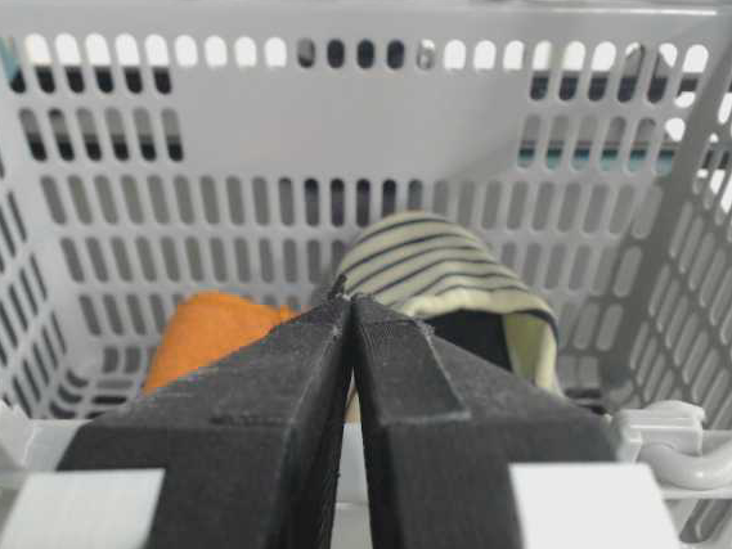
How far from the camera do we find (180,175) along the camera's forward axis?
18.48 inches

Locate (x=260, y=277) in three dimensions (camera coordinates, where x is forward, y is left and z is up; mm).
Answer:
(520, 67, -2)

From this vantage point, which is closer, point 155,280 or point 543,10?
point 543,10

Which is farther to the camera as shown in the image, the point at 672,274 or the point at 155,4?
the point at 672,274

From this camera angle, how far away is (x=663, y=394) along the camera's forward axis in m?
0.501

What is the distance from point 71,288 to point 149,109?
148 millimetres

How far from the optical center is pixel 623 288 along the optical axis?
538 mm

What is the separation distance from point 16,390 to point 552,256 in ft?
1.116

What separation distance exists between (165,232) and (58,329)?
0.350 feet

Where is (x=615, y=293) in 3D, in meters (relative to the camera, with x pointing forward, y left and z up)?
(0.536, -0.164, -0.013)

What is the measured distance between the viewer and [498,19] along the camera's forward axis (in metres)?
0.403

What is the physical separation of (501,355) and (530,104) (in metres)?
0.137

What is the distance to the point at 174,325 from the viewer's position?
435mm

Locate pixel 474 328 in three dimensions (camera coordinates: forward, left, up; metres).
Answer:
(0.426, -0.056, -0.028)

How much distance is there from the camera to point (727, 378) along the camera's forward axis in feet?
1.417

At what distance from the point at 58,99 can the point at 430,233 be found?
215 millimetres

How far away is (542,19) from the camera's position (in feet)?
1.326

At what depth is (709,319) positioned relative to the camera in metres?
0.453

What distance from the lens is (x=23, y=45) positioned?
0.411 metres

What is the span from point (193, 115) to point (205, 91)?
0.052ft
